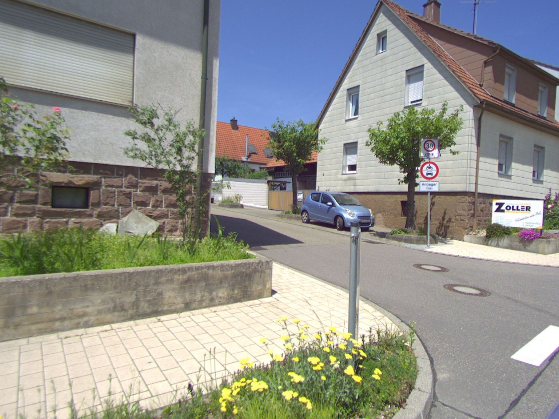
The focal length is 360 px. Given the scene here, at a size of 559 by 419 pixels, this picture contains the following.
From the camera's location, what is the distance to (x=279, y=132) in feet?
56.1

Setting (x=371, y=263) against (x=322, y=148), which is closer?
(x=371, y=263)

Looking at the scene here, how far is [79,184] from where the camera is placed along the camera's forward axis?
6210 mm

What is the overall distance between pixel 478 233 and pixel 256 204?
15827mm

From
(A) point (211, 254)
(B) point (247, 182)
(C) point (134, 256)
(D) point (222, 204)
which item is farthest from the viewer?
(B) point (247, 182)

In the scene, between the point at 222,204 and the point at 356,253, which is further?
the point at 222,204

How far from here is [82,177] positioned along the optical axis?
624cm

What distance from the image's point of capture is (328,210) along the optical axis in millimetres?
14736

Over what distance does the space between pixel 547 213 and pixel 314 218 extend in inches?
369

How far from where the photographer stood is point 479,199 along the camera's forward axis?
525 inches

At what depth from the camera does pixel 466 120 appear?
13.0 metres

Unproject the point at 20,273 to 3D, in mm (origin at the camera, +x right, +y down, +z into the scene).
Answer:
(-2647, 633, 3803)

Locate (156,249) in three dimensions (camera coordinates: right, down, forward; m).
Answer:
(-1.59, 0.50, 4.78)

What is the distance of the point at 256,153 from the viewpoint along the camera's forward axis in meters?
44.6

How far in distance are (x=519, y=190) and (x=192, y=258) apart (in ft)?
50.6

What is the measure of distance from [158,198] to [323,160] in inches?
548

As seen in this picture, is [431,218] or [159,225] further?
[431,218]

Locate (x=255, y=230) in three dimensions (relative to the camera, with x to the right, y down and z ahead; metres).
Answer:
(-0.79, 0.68, 12.26)

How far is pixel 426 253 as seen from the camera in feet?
32.3

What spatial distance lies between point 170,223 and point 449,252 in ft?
25.4

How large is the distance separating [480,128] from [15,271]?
14.2m

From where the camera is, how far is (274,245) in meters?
9.37

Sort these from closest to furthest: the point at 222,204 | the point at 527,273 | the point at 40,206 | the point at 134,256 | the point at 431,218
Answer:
the point at 134,256 → the point at 40,206 → the point at 527,273 → the point at 431,218 → the point at 222,204
